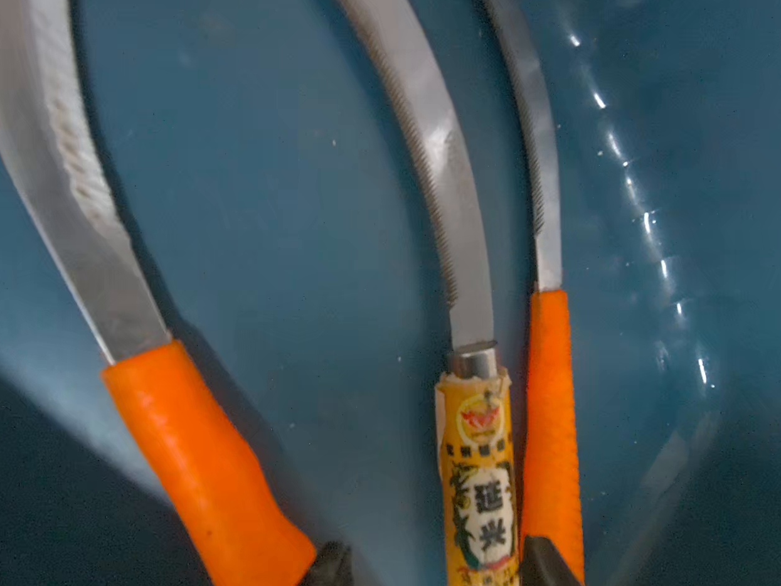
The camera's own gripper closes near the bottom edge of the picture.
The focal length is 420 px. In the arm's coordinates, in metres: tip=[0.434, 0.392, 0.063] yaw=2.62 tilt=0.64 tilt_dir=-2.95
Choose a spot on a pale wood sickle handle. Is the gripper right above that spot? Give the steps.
Pale wood sickle handle: pixel (477, 523)
Spot straight below the gripper: (381, 496)
Offset right in the image ≈ 0.023 m
Offset up in the image ≈ -0.005 m
Image right, in the arm's axes = (cos(yaw), sin(yaw)) = (cos(2.62), sin(2.62)) = (-0.867, 0.498)
Image up, in the arm's axes = (-sin(yaw), cos(yaw)) = (-0.498, -0.867)
Move = offset right × image right + offset up × image up = 0.023 × (-0.867, 0.498) + (-0.005) × (-0.498, -0.867) = (-0.017, 0.016) m
New position = tip + move = (0.434, 0.392) + (-0.017, 0.016) = (0.417, 0.408) m
Distance to move = √((-0.017)² + 0.016²) = 0.023 m
Lined up (within 0.02 m)? 0.023 ≥ 0.02, so no
